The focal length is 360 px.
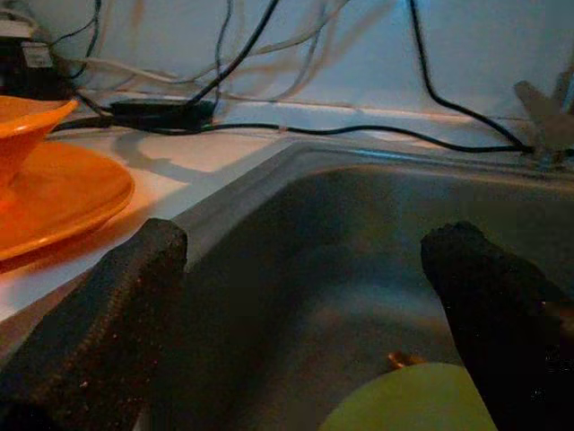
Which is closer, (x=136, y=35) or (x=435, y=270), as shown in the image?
(x=435, y=270)

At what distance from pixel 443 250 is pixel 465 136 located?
0.36 meters

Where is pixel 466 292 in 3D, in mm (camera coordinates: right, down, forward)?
(40, 19, 80)

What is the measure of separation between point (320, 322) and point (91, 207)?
0.25 meters

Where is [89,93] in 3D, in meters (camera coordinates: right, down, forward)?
(-0.308, -0.178, 0.553)

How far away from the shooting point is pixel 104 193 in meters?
0.22

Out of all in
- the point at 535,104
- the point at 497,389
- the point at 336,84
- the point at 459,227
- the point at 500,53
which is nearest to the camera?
the point at 497,389

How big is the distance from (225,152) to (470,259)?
32.9cm

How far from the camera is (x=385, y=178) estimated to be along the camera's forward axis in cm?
35.8

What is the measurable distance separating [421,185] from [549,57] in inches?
6.75

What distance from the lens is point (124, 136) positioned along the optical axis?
0.43m

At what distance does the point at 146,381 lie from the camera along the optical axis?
0.237ft

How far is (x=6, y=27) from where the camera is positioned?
491 millimetres

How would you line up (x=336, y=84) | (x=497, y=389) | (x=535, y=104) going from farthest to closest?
(x=336, y=84)
(x=535, y=104)
(x=497, y=389)

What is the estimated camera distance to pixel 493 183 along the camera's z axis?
1.096ft

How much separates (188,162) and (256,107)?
170 mm

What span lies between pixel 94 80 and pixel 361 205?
45.8cm

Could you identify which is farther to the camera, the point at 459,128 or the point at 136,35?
the point at 136,35

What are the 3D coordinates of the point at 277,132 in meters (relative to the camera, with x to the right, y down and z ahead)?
(-0.013, -0.096, 0.453)

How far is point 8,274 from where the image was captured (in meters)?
0.16

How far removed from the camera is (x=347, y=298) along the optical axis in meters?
0.39

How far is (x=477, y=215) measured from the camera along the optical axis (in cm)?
34.4

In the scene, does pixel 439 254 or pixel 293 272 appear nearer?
pixel 439 254
